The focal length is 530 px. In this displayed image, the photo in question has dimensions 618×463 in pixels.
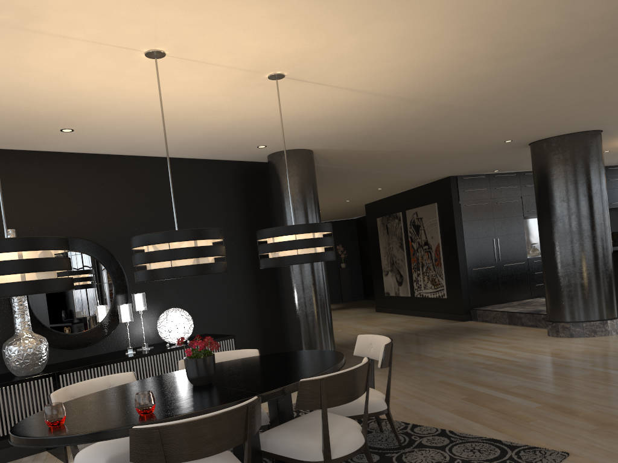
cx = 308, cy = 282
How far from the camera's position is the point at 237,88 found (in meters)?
3.86

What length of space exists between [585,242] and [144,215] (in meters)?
5.61

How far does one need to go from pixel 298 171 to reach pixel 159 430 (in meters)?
4.32

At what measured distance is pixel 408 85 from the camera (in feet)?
13.9

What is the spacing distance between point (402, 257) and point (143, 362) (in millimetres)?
7973

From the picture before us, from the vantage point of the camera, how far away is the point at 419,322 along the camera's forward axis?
10.6 metres

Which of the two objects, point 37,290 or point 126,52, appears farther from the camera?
point 126,52

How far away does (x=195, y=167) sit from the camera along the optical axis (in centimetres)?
598

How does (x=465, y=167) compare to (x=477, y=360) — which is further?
(x=465, y=167)

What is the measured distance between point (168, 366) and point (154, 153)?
222 centimetres

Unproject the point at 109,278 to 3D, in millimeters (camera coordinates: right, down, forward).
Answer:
(-1974, -42, 5272)

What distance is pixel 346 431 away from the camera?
3.12m

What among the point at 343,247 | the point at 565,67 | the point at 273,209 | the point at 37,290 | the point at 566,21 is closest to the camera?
the point at 37,290

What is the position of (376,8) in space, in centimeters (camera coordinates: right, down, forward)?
(36, -147, 286)

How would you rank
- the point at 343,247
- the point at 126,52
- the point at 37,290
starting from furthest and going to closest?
1. the point at 343,247
2. the point at 126,52
3. the point at 37,290

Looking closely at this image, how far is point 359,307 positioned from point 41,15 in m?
13.3

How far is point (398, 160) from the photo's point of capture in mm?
7643

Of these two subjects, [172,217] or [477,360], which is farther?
[477,360]

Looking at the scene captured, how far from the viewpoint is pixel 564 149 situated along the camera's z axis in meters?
7.11

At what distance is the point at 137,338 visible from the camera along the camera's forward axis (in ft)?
17.9

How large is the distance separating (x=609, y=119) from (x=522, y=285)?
446cm

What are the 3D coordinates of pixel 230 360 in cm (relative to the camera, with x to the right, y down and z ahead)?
(-58, 58, 392)

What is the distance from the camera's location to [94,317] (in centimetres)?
516
